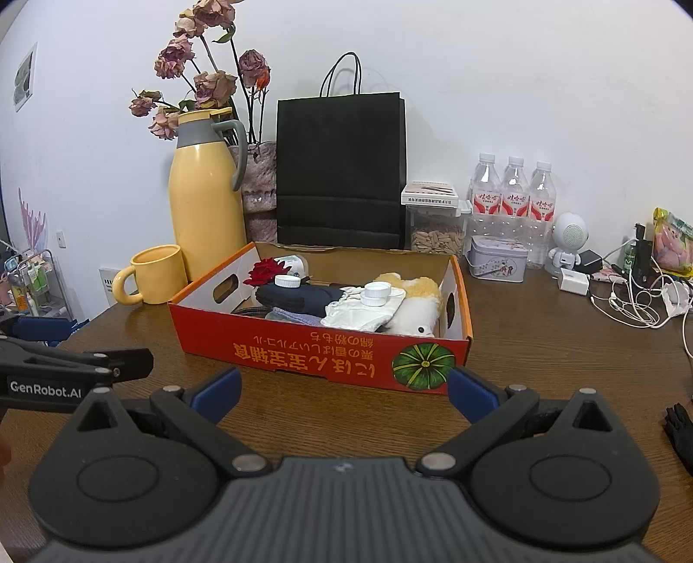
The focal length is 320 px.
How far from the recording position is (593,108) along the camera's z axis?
46.0cm

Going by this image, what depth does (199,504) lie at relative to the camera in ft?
0.134

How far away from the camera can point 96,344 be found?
0.372m

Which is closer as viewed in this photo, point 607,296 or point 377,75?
point 607,296

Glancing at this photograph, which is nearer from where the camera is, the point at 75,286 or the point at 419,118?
the point at 419,118

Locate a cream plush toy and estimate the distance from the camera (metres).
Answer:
[418, 303], 0.376 metres

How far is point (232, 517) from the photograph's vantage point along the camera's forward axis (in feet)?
0.130

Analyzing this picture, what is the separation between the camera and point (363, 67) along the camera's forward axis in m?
0.574

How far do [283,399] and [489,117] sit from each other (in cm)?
63.8

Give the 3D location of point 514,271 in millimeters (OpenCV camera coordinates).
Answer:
(313, -33, 541)

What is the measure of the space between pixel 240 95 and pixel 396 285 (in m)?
0.569

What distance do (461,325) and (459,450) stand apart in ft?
0.865

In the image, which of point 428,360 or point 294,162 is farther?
point 294,162

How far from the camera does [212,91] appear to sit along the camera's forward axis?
1.566 ft

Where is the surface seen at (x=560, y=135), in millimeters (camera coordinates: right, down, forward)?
(454, -327, 515)

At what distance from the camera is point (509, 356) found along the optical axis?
0.356 meters

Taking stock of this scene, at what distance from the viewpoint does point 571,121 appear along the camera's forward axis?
49.3 centimetres

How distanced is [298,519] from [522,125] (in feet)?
2.385
